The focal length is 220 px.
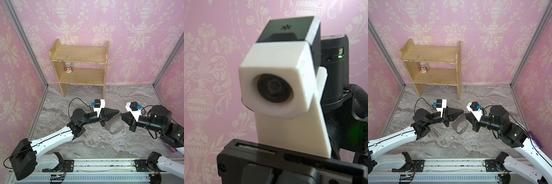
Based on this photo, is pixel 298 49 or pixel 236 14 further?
pixel 236 14

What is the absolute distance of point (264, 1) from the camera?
0.656m

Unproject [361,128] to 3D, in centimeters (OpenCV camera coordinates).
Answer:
(8.7, 3.8, 26.2)

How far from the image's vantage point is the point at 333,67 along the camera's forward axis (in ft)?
0.691

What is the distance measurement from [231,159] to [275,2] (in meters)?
0.574

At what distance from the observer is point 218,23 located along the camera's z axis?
634mm

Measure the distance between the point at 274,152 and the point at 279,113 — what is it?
0.040 meters

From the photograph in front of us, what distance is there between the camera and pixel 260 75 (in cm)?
12.2

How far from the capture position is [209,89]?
0.634 meters

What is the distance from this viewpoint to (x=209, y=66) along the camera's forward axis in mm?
632

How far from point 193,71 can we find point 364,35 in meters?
0.483

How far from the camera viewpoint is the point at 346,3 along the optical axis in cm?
69.4

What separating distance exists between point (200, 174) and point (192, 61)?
0.320 metres

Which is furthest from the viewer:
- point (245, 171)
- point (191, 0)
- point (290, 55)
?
point (191, 0)

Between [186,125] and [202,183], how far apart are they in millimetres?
178

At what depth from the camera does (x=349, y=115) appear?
26.2 cm

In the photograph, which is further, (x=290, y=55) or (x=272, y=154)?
(x=272, y=154)

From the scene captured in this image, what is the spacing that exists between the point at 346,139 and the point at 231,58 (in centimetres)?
45.1

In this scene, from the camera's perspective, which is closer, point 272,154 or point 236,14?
point 272,154

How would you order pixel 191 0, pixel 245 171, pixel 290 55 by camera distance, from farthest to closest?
pixel 191 0
pixel 245 171
pixel 290 55

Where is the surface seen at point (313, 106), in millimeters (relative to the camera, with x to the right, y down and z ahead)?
(20, 9, 139)

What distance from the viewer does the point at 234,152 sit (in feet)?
0.521

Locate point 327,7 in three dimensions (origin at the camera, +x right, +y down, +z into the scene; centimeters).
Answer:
(12.6, -21.0, 68.6)
